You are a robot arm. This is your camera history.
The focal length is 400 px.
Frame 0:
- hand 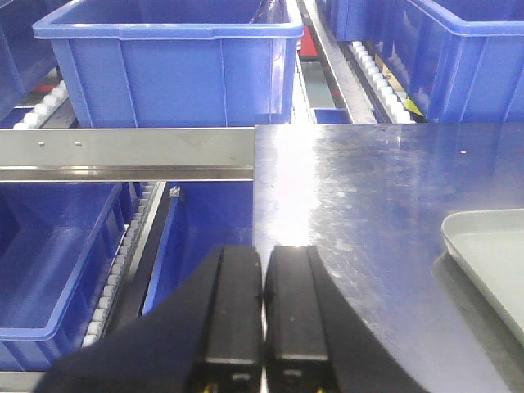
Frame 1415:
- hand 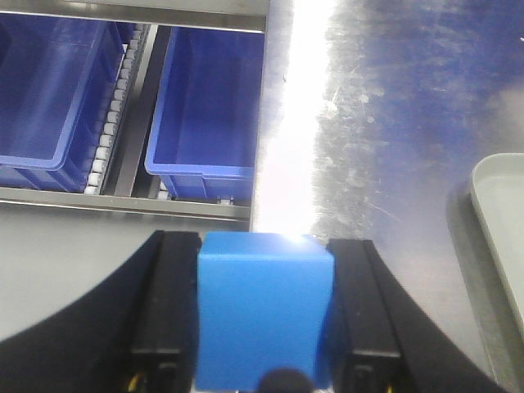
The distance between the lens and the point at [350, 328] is 3.2 inches.
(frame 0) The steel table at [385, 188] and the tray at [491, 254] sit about 4.8 inches from each other.
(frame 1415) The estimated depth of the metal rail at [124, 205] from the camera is 35.7 inches.
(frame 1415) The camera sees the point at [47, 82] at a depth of 39.7 inches.
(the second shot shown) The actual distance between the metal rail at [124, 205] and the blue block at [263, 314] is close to 34.0 inches.
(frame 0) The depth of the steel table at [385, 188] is 16.6 inches.
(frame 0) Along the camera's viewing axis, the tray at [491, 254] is 12.8 inches out.
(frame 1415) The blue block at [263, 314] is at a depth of 3.8 inches.
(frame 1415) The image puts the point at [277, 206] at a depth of 11.2 inches.
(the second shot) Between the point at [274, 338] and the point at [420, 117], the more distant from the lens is the point at [420, 117].
